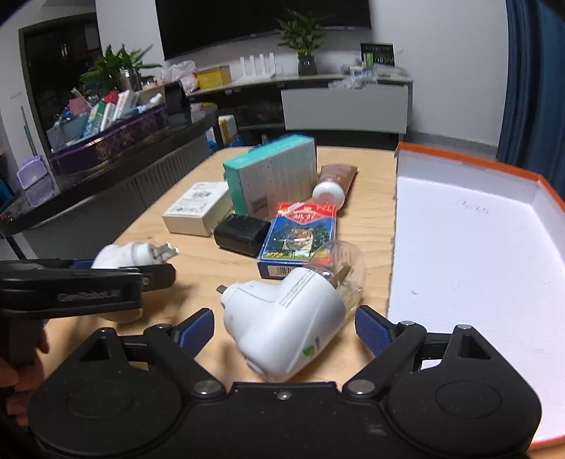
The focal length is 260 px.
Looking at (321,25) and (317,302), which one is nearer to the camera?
(317,302)

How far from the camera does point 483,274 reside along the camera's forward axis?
18.4 centimetres

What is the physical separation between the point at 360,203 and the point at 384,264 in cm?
10.0

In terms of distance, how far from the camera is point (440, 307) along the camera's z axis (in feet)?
0.556

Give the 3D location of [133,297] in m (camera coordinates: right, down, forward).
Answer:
(-0.079, 0.026, 0.119)

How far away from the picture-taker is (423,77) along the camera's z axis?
1220 mm

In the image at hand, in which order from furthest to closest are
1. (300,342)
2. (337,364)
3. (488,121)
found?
(488,121) > (337,364) > (300,342)

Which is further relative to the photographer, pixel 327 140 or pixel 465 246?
pixel 327 140

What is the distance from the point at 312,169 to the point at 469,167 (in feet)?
0.702

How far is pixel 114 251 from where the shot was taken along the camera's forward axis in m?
0.178

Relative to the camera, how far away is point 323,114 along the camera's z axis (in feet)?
3.772

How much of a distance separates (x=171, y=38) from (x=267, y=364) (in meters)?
2.115

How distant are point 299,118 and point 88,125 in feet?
3.201

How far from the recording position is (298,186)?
29.0 cm

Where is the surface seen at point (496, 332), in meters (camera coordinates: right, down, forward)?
(0.158, 0.063, 0.141)

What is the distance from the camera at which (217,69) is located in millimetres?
1325

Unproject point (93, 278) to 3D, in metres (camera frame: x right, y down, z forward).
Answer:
(-0.093, 0.015, 0.102)

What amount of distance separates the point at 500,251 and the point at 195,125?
0.578 m

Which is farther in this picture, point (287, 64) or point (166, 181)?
point (287, 64)

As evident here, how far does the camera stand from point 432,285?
0.610 feet

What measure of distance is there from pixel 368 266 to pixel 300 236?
63mm

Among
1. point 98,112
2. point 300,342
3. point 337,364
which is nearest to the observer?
point 300,342

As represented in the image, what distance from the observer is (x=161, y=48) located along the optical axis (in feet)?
4.616
